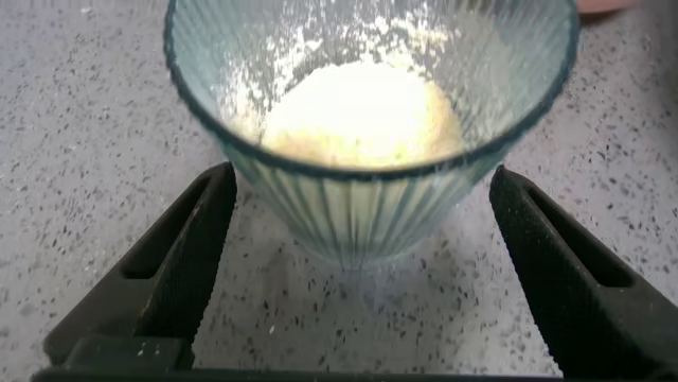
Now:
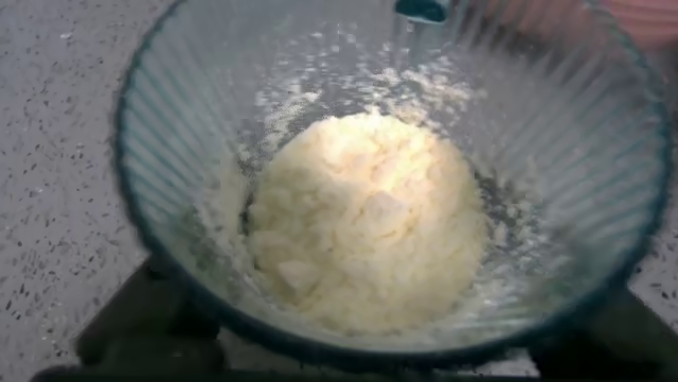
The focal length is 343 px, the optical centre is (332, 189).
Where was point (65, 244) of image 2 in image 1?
[99, 192]
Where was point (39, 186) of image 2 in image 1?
[72, 143]
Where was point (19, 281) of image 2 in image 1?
[62, 223]
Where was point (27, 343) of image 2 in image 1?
[73, 272]
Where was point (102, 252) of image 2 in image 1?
[131, 198]
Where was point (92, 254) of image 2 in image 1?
[123, 200]
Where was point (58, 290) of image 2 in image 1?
[96, 230]
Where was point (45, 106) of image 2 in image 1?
[71, 74]
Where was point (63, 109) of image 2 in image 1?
[88, 76]
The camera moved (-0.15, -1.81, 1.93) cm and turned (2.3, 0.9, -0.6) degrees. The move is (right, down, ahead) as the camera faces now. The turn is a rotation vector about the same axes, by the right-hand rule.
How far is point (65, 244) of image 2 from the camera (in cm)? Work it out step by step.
In image 1: (99, 192)
Lens distortion: small
Corrected for the turn = (99, 192) rotated by (-2.3, -0.9, 0.6) degrees = (91, 203)
Parallax in y = 203 - 244 = -41 px
Pixels from centre = 203 - 189 = 14 px
Depth = (focal length * move down - pixels from centre * move ahead) / parallax = (343 * (-1.81) - 14 * 1.93) / (-41) = (-620.83 - 27.02) / (-41) = -647.85 / (-41) = 15.8 cm
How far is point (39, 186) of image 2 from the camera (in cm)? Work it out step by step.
In image 1: (72, 143)
Lens distortion: small
Corrected for the turn = (72, 143) rotated by (-2.3, -0.9, 0.6) degrees = (65, 154)
Parallax in y = 154 - 186 = -32 px
Pixels from centre = 154 - 189 = -35 px
Depth = (focal length * move down - pixels from centre * move ahead) / parallax = (343 * (-1.81) - (-35) * 1.93) / (-32) = (-620.83 - (-67.55)) / (-32) = -553.28 / (-32) = 17.3 cm
